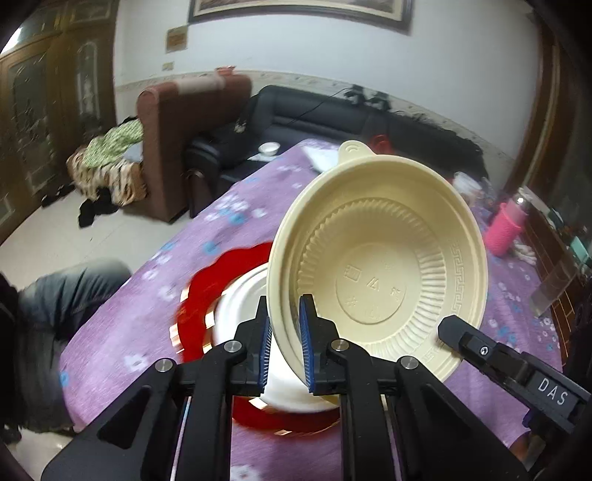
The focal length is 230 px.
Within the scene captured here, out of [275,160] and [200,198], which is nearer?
[275,160]

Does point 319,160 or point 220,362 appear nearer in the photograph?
point 220,362

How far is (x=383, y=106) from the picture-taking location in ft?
4.153

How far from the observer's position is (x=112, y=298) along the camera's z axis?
21.3 centimetres

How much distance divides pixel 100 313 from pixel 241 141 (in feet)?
4.341

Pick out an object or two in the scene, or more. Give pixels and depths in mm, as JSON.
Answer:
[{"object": "purple floral tablecloth", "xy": [121, 332], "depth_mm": 186}, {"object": "cream plastic bowl", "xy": [377, 281], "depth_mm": 150}, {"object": "white dish", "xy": [241, 314], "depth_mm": 180}, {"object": "brown armchair", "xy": [184, 148], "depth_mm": 1196}, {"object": "red plate", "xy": [208, 296], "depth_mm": 210}]

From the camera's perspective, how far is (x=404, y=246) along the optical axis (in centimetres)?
15.0

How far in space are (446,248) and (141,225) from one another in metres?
1.686

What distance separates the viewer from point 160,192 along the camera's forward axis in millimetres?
1229

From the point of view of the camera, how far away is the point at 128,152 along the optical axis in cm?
124.8

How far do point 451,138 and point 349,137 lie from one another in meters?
0.776

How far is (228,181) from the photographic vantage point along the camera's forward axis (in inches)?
47.64

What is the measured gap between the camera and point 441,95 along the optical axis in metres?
1.109

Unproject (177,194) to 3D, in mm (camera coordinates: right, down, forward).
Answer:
(-690, -309, 1341)

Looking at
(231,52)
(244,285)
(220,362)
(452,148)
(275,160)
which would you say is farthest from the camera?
(231,52)

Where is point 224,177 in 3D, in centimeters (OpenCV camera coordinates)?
(-33.2, -35.8, 120.5)

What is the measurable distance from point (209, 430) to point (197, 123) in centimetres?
147.2

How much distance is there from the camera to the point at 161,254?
0.904ft
